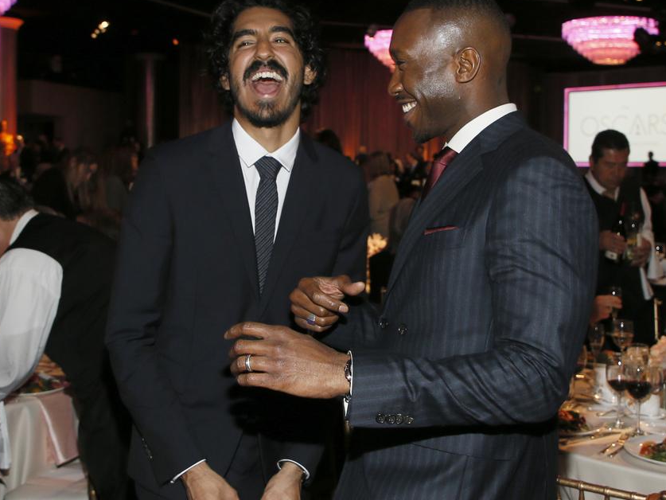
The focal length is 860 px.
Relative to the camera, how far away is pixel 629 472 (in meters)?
2.40

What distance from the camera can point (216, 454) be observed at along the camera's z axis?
191 cm

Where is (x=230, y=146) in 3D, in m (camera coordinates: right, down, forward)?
(-0.24, -0.24, 2.03)

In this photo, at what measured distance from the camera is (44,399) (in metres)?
3.30

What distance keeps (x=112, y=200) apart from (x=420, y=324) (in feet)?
21.3

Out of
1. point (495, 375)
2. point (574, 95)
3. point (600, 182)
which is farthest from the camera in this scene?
point (574, 95)

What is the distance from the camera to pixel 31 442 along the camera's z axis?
127 inches

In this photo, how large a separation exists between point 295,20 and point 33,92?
15314 millimetres

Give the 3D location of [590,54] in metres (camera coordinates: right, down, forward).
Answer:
(3.83, -2.90, 12.87)

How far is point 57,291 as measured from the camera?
2.99 m

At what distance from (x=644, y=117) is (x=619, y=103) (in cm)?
63

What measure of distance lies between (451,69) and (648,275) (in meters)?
4.86

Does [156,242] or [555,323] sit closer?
[555,323]

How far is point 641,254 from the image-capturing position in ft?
16.2

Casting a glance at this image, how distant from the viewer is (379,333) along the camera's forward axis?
1590 mm

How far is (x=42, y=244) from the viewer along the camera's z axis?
9.91 feet

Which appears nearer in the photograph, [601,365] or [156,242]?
[156,242]

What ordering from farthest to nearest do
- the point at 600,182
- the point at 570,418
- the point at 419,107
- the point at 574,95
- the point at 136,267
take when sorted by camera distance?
1. the point at 574,95
2. the point at 600,182
3. the point at 570,418
4. the point at 136,267
5. the point at 419,107

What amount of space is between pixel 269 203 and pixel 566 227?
902 millimetres

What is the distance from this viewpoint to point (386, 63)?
13.1 metres

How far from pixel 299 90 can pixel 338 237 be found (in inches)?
14.6

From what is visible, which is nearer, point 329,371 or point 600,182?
point 329,371

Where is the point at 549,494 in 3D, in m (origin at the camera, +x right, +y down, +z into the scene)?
(0.38, 0.43, 1.52)
